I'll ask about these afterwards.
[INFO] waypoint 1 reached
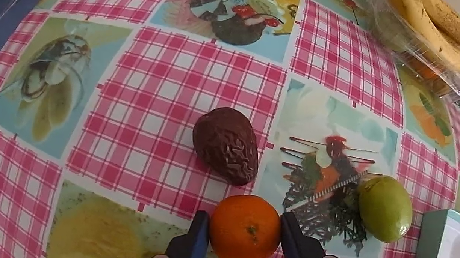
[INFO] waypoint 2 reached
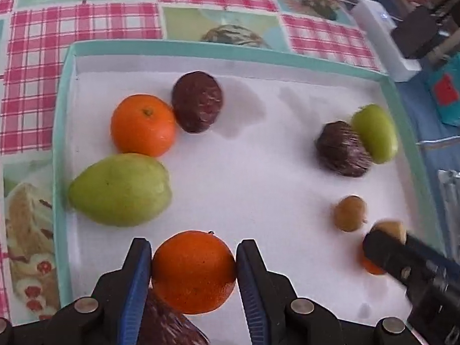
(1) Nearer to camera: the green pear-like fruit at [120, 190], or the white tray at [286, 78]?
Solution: The green pear-like fruit
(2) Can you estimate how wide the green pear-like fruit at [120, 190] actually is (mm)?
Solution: About 36 mm
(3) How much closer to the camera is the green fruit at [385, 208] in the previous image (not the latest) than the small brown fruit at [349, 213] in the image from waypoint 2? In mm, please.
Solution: 67 mm
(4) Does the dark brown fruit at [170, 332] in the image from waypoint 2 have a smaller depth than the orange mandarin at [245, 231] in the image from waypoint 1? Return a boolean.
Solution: False
